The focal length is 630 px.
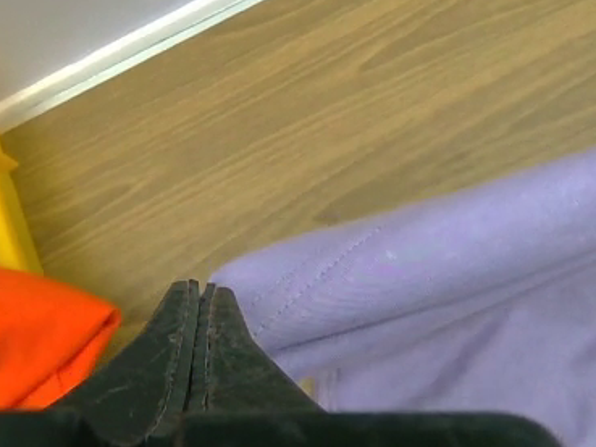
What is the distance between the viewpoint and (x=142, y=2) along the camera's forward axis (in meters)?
0.372

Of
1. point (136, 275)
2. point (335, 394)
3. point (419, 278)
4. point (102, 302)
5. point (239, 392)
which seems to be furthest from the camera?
point (136, 275)

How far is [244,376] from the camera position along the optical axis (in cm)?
8.8

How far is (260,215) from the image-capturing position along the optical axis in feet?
1.149

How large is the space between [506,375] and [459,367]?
2.2cm

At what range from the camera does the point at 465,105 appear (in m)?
0.355

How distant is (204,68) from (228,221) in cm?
9.8

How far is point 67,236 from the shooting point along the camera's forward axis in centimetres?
35.8

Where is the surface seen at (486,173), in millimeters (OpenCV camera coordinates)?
(98, -26, 344)

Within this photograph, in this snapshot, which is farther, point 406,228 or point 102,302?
point 102,302

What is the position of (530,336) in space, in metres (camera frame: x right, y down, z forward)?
(0.112, 0.055, 0.318)

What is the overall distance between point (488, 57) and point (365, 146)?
0.084m

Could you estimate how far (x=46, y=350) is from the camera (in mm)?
261

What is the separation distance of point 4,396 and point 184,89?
0.668 ft

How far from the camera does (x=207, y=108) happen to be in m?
0.370

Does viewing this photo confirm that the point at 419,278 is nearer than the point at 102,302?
Yes

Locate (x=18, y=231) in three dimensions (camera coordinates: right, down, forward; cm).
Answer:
(-15.2, 0.4, 33.0)

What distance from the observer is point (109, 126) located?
374 mm

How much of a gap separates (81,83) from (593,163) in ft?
0.939

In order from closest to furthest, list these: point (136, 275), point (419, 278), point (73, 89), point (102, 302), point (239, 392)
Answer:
point (239, 392) < point (419, 278) < point (102, 302) < point (136, 275) < point (73, 89)

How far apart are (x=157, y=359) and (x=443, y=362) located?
9.73 inches

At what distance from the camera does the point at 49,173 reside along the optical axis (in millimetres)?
370
